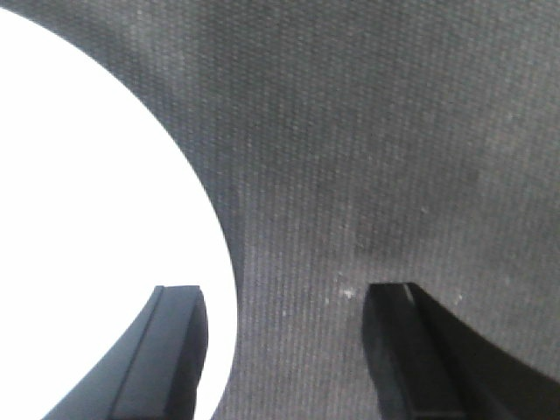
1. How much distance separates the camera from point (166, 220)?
The distance from the camera to point (166, 220) comes out to 13.3 centimeters.
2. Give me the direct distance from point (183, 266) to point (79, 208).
A straight line from point (183, 266) to point (79, 208) would be 3.7 centimeters long.
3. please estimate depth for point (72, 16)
Along the camera's viewing axis, point (72, 16) is 12.5 centimeters out.
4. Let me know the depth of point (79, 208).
The camera sees point (79, 208) at a depth of 13.5 centimeters.
